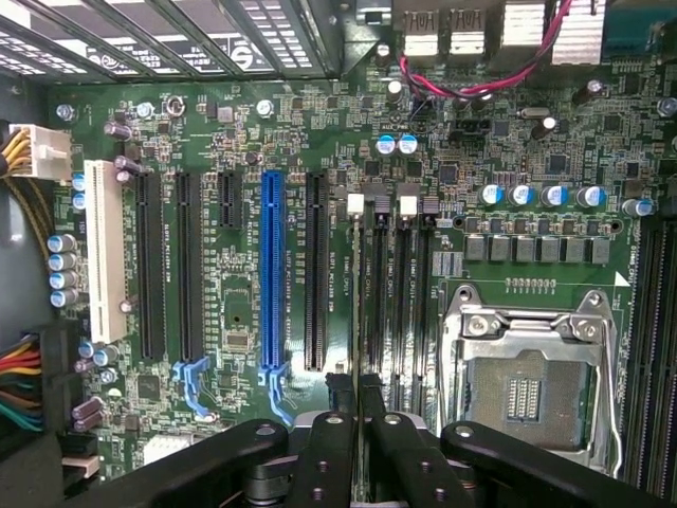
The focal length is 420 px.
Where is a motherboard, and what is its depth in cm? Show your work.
Position in the image: (294, 233)
Opposite edges: (75, 271), (636, 264)
Apparent size = sqrt((636 - 75)^2 + (271 - 264)^2) = 561 px
Actual size ≈ 26.7 cm
Distance = focal length * actual size / apparent size = 420 * 26.7 / 561 = 20.0 cm
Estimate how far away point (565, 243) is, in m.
0.181
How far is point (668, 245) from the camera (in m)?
0.177
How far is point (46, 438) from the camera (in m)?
0.190
